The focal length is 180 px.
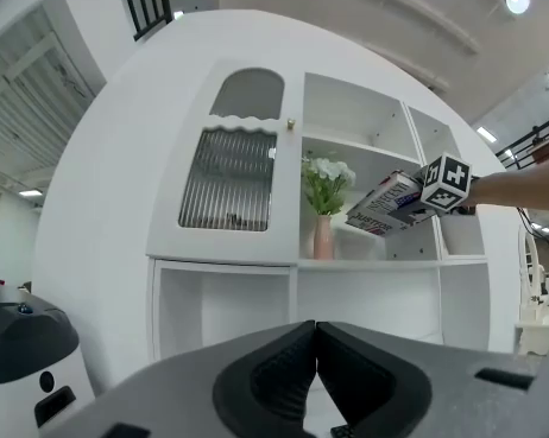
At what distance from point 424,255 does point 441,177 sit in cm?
30.1

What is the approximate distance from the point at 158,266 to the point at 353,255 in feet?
1.843

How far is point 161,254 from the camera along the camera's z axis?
12.69 inches

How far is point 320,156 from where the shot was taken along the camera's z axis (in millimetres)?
480

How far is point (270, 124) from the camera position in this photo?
0.418 m

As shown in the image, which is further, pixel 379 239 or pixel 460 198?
pixel 379 239

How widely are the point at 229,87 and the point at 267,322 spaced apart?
2.332 feet

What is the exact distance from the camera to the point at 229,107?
441 millimetres

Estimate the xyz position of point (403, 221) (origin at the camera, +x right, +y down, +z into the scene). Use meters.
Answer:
(0.345, 0.001, 0.406)

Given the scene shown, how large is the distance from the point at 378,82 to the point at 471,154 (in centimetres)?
84.9

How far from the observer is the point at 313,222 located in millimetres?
605

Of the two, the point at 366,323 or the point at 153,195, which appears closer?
the point at 366,323

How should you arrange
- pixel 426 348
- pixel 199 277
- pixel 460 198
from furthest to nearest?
pixel 199 277 → pixel 460 198 → pixel 426 348

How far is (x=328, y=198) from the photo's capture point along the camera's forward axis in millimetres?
457

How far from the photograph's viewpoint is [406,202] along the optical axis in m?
0.338

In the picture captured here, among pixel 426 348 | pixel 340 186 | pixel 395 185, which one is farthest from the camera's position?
pixel 340 186

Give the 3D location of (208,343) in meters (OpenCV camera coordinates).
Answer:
(-0.223, 0.382, 0.486)

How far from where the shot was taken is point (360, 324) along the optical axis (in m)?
0.499

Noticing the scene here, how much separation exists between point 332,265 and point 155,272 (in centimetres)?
35.7

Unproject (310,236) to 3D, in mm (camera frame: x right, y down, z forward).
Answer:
(121, 59, 590)

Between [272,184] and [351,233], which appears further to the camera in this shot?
[351,233]

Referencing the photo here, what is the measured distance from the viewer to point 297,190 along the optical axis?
1.212 feet
